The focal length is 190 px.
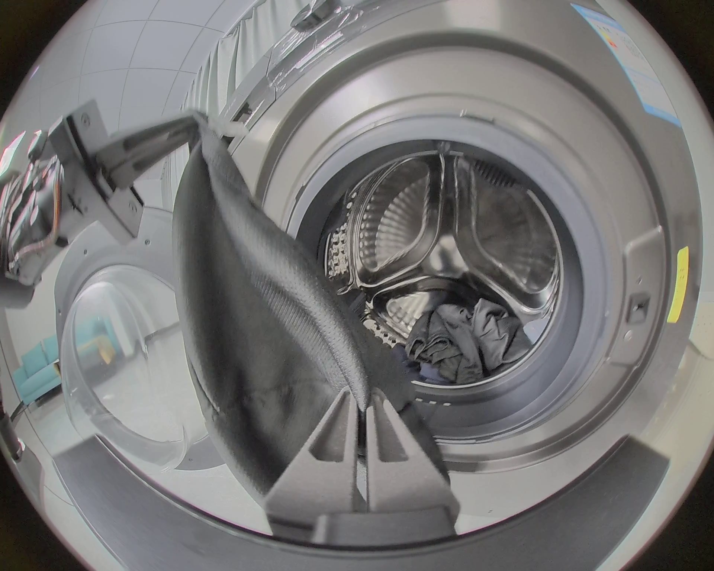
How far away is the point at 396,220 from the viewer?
0.443m

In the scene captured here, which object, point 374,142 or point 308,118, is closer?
point 374,142

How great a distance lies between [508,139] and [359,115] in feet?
0.379

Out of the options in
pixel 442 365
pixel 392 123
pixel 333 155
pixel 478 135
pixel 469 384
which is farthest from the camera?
pixel 442 365

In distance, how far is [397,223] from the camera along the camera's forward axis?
1.451ft

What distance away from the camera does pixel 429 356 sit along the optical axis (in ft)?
0.935

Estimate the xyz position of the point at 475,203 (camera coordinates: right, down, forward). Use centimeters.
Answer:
(23.1, -16.0, 32.4)

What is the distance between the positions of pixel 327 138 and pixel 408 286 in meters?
0.374

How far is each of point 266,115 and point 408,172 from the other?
1.057 feet

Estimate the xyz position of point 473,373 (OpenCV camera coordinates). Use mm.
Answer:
(163, 123, 230)

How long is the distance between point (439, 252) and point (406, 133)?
1.030ft

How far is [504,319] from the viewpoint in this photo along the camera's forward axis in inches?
10.45

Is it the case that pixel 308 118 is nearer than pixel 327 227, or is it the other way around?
pixel 308 118

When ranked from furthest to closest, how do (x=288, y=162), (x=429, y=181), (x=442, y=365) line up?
(x=429, y=181) > (x=442, y=365) > (x=288, y=162)

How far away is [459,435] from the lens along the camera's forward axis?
16.3 cm

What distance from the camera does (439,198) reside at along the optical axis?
0.357 m

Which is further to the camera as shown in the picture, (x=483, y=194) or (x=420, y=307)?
(x=420, y=307)

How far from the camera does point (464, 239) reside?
1.152ft

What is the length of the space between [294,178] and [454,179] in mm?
315

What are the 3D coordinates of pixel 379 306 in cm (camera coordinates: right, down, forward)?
(6.4, 6.1, 53.7)

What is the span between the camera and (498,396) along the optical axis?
0.176m

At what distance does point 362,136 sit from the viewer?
12.8cm

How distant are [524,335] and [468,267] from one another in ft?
0.567
